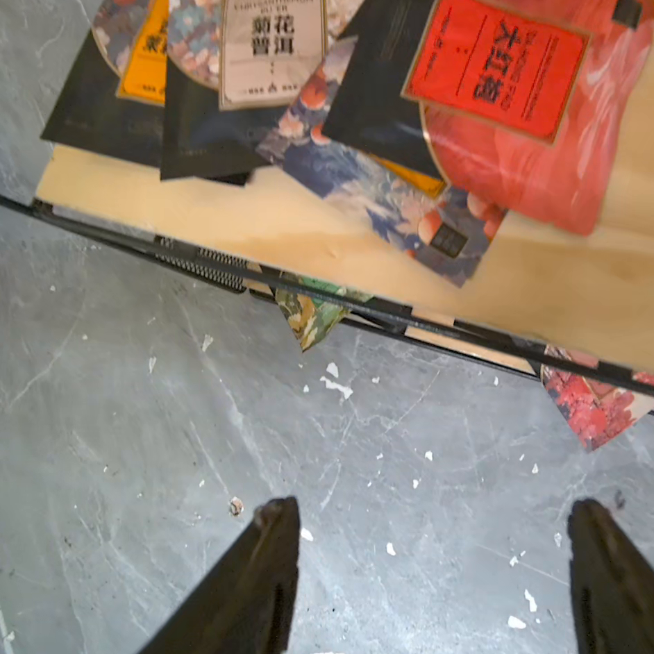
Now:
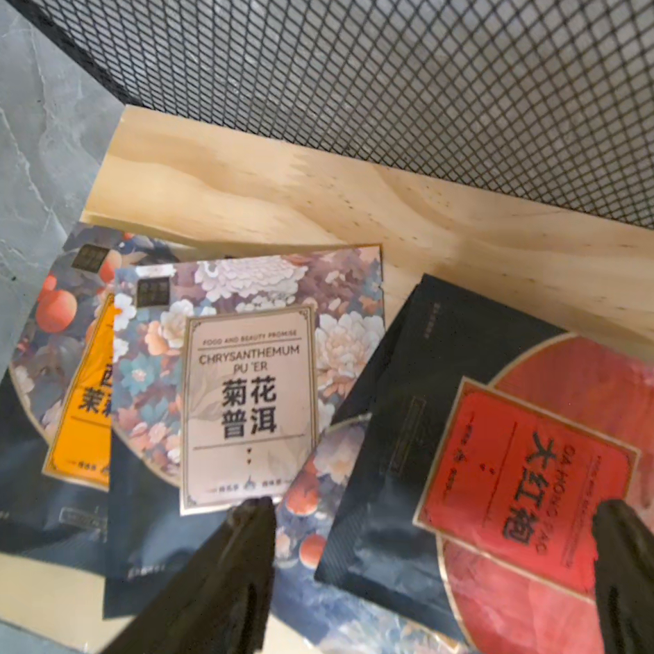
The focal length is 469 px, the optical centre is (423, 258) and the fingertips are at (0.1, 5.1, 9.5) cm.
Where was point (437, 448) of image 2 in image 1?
[420, 38]
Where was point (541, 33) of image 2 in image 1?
out of view
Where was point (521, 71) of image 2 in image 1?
out of view
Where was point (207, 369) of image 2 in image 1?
[240, 13]
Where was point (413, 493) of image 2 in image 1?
[400, 74]
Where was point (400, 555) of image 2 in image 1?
[390, 120]
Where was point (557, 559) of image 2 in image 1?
[519, 113]
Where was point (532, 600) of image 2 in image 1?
[497, 144]
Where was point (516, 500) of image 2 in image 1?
[485, 70]
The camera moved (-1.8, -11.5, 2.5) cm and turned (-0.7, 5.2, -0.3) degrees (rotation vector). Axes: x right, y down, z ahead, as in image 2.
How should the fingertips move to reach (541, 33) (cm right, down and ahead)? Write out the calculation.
In image 1: out of view, so can't triangulate
Estimated depth ≈ 8.9 cm
Right of the camera ≈ 2.2 cm
Down from the camera ≈ -4.0 cm
Offset = (right, down, depth) − fingertips = (2.2, -4.0, 8.9) − (0.1, 5.1, 9.5) = (2.1, -9.1, -0.6) cm
Between the fingers? no
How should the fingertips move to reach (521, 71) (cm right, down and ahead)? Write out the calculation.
In image 1: out of view, so can't triangulate
Estimated depth ≈ 10.0 cm
Right of the camera ≈ 2.1 cm
Down from the camera ≈ -3.7 cm
Offset = (right, down, depth) − fingertips = (2.1, -3.7, 10.0) − (0.1, 5.1, 9.5) = (2.0, -8.8, 0.5) cm
Between the fingers? no
